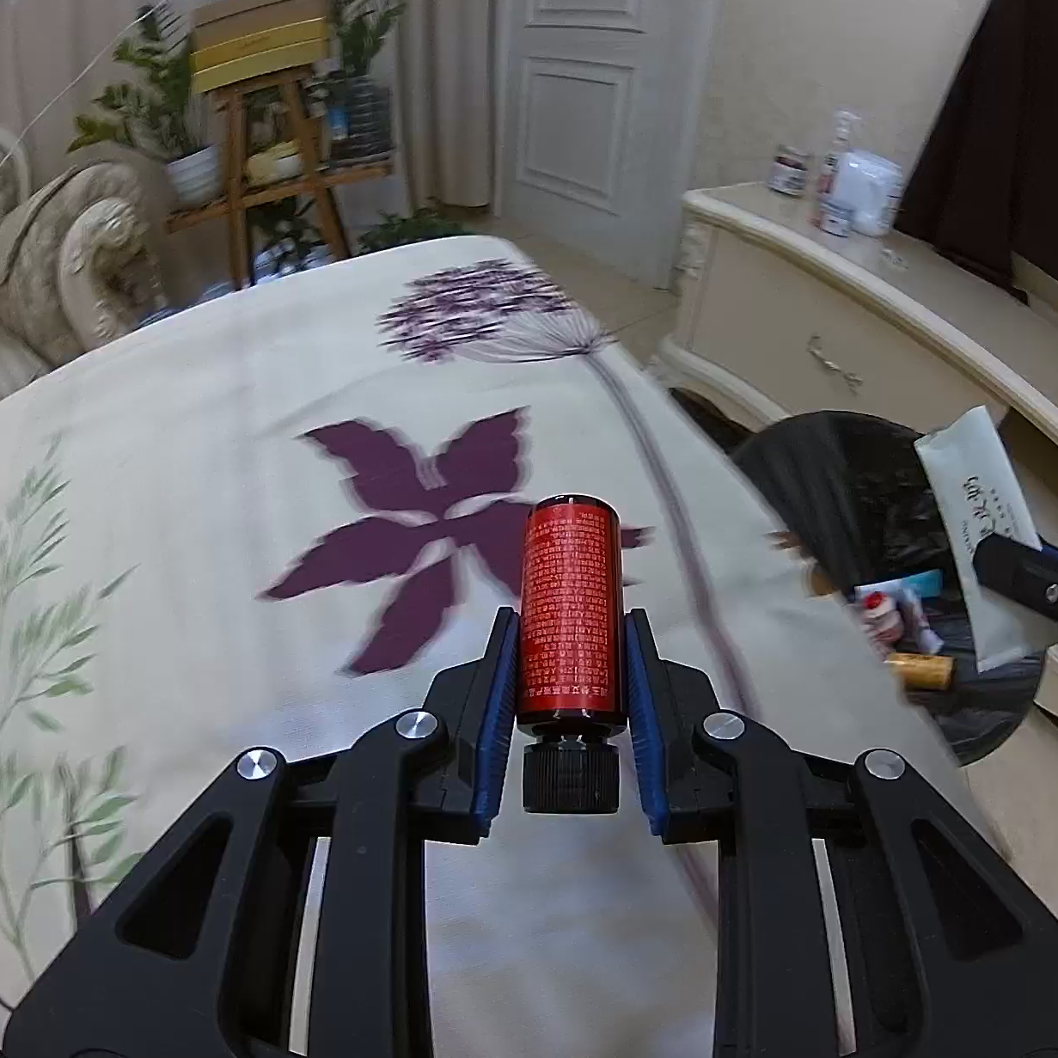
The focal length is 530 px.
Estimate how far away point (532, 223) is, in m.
1.890
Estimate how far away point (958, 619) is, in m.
0.322
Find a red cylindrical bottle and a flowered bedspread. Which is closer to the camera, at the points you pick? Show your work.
Red cylindrical bottle: pixel (570, 702), depth ≈ 9.7 cm
Flowered bedspread: pixel (235, 528), depth ≈ 17.9 cm
Comparison: 9.7 < 17.9
Answer: red cylindrical bottle
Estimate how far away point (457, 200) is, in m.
1.886
